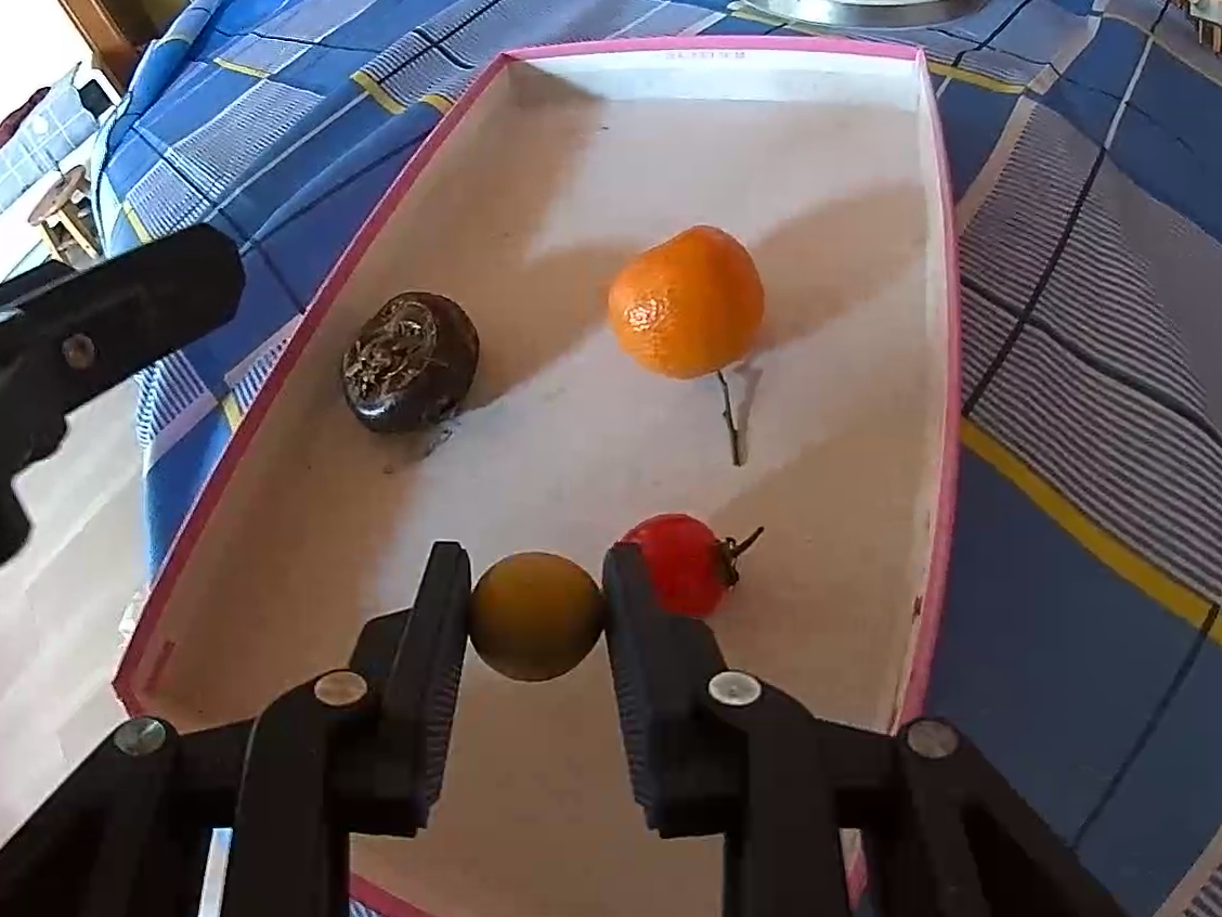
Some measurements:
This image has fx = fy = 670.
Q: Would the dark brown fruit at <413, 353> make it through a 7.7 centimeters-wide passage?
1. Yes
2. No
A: 1
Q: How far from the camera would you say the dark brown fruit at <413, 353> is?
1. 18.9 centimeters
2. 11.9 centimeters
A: 1
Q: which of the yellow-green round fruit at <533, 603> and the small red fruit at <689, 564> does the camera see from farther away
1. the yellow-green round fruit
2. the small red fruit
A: 2
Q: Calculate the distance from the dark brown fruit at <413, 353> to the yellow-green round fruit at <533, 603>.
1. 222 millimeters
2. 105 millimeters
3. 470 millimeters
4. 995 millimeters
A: 2
